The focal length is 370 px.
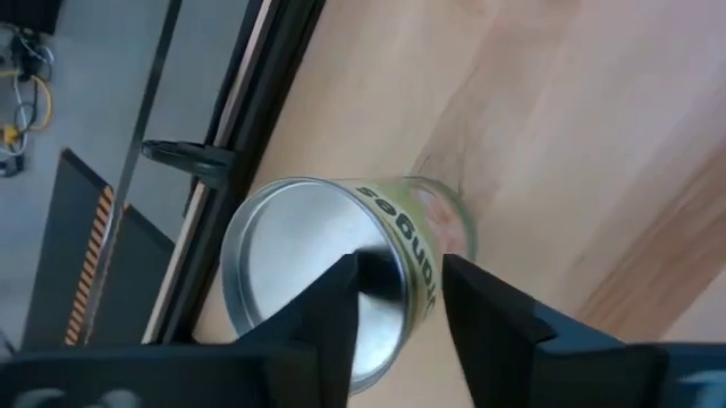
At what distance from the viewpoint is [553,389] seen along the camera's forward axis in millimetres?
54

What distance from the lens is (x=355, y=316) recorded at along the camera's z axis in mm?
94

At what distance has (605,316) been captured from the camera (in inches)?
6.25

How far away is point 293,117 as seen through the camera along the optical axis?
0.226 meters

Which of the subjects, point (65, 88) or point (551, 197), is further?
point (65, 88)

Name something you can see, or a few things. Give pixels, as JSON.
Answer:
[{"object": "silvery-topped can", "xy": [312, 272]}]

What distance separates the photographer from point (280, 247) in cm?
11.7

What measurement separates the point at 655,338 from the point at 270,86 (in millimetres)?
231

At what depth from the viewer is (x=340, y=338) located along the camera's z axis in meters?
0.074

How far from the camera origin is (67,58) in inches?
68.48

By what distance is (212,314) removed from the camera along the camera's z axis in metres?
0.272

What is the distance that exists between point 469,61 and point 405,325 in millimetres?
134

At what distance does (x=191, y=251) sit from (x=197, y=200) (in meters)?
0.045

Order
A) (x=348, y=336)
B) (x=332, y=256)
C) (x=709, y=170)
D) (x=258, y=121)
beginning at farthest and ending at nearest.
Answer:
1. (x=258, y=121)
2. (x=709, y=170)
3. (x=332, y=256)
4. (x=348, y=336)

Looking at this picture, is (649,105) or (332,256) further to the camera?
(649,105)

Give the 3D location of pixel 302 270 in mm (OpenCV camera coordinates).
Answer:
(-20, 20, 114)

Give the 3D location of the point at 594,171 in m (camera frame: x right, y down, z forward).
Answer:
(0.098, -0.015, 0.156)

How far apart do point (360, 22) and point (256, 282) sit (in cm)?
15.2
